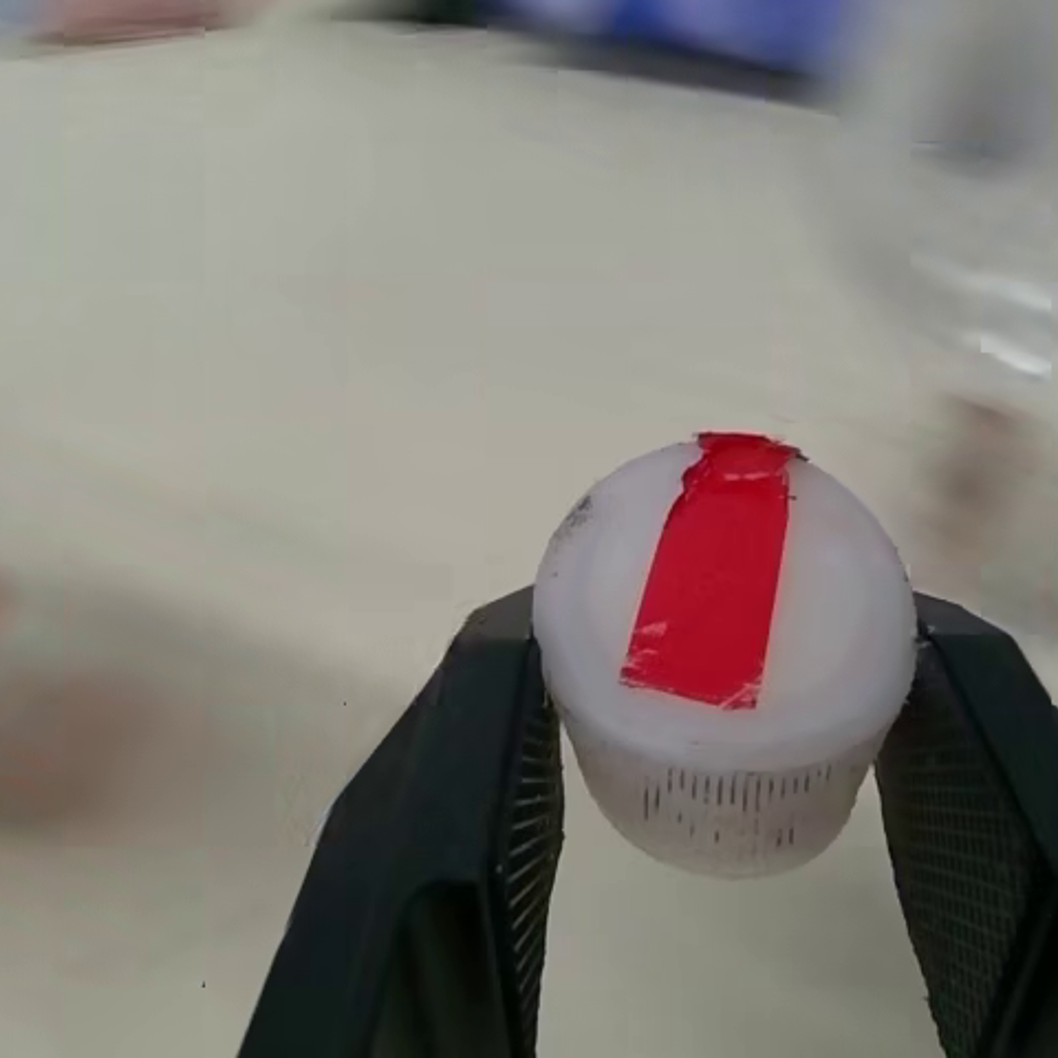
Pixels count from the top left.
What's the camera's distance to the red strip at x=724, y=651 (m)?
0.070m
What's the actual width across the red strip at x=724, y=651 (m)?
0.011m
